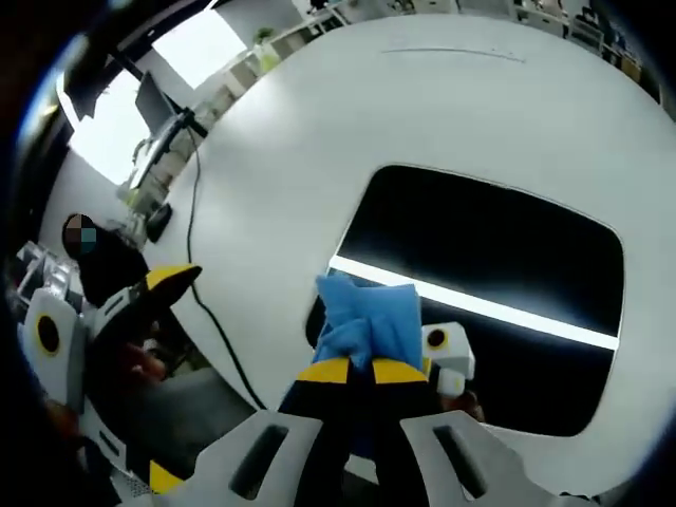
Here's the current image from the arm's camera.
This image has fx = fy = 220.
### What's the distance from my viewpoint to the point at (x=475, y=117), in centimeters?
16.7cm

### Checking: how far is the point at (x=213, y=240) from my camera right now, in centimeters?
24.5cm

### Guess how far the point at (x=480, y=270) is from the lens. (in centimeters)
12.2cm

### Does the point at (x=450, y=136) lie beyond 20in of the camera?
no

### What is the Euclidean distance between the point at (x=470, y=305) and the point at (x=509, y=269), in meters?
0.035m

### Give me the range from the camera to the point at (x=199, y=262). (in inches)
9.6in

